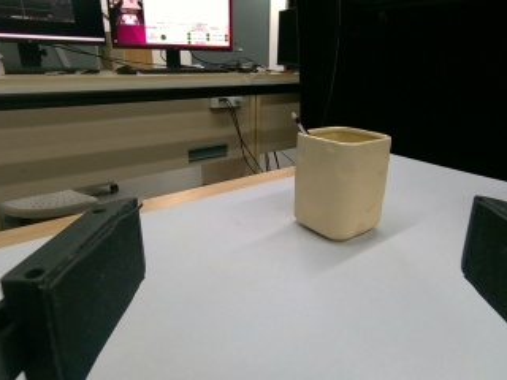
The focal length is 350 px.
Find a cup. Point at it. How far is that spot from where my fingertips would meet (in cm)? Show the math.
Where the fingertips would meet: at (294, 212), depth ~ 11.4 cm
Cup: at (343, 152), depth ~ 33.4 cm
Forward = object depth - fingertip depth = 33.4 - 11.4 = 22.0 cm
Right of the fingertips ~ 6.6 cm
Down from the fingertips ~ -4.4 cm
Distance = sqrt(forward**2 + right**2 + down**2) = sqrt(22.0**2 + 6.6**2 + (-4.4)**2) = 23.4 cm
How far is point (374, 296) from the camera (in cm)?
28.9
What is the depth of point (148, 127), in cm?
144.3
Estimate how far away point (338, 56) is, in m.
1.31
